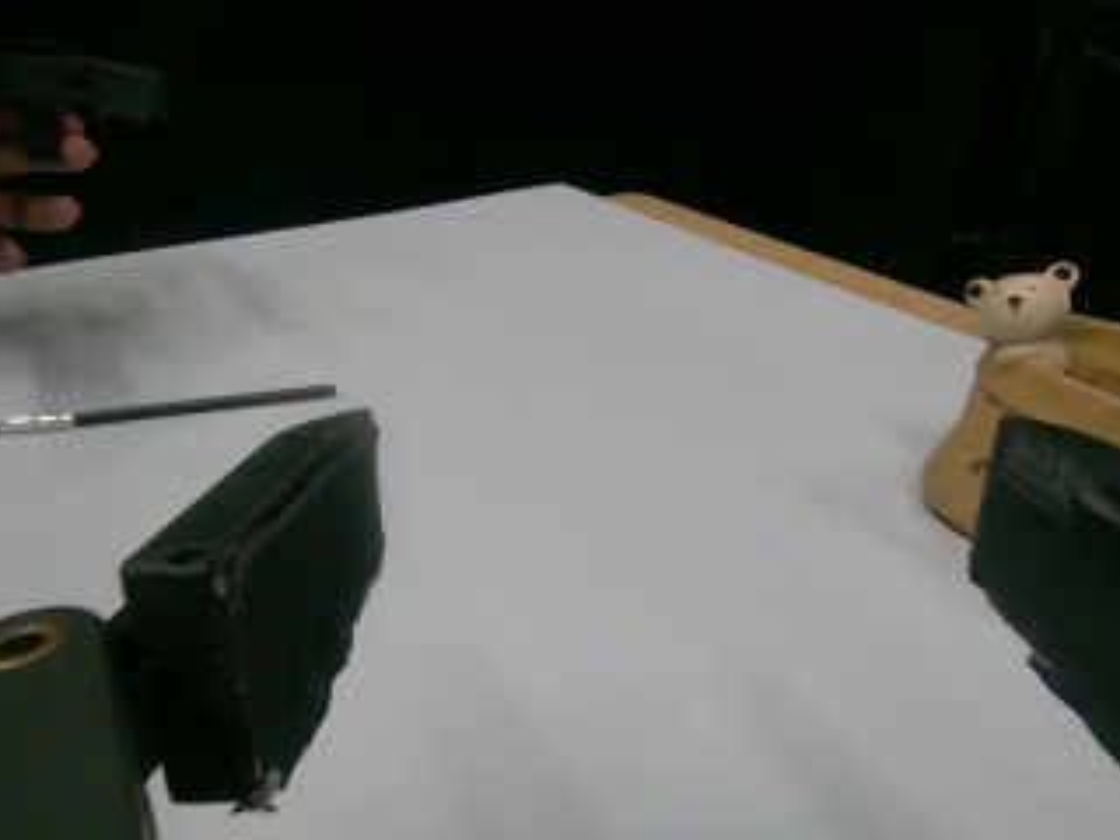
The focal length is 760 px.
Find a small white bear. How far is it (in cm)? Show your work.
Pixel: (1020, 302)
Opposite edges: (1012, 363), (1024, 273)
Size in the image = √((1024 − 1012)² + (363 − 273)²) = 91 px
Actual size ≈ 3.1 cm
Distance from the camera = focal length × actual size ÷ size in the image = 760 × 3.1 ÷ 91 = 25.9 cm
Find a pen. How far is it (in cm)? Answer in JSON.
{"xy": [15, 425], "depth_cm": 34.5}
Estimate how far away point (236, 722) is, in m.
0.067
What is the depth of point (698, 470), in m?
0.332
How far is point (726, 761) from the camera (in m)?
0.212
